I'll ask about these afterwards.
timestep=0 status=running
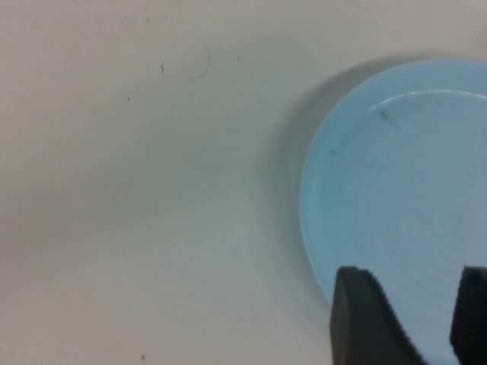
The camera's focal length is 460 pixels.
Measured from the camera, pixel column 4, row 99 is 0.284 m away.
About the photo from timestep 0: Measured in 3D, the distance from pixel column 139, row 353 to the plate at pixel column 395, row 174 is 0.177 m.
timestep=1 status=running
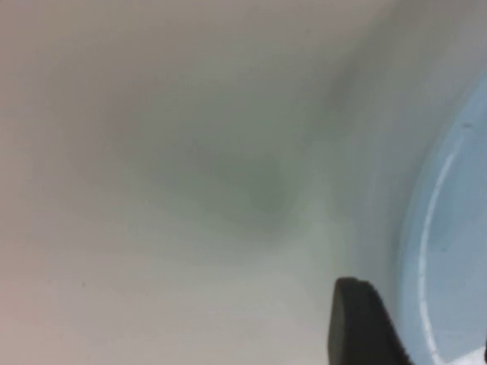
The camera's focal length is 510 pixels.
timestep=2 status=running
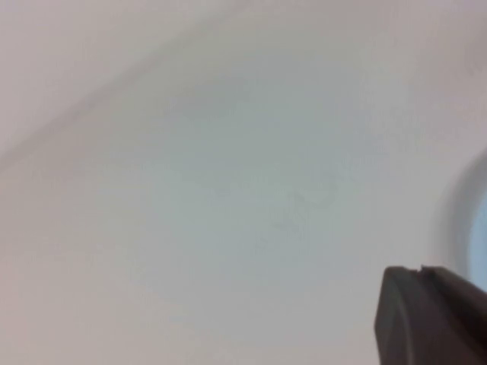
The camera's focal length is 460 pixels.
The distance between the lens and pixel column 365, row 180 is 0.368 m.
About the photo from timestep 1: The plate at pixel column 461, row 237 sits 0.141 m from the camera.
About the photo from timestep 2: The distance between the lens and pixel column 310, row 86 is 0.393 m.
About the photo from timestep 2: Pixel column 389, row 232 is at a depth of 0.356 m.
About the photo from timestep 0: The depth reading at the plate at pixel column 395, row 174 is 0.280 m.
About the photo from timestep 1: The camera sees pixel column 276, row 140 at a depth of 0.135 m.
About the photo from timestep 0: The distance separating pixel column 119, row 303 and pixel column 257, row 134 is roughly 0.126 m.
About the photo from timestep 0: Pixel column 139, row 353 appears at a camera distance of 0.240 m.
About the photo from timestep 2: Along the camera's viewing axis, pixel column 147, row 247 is 0.386 m out.
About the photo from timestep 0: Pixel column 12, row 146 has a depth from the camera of 0.274 m.
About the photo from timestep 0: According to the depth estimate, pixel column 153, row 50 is 0.300 m from the camera.
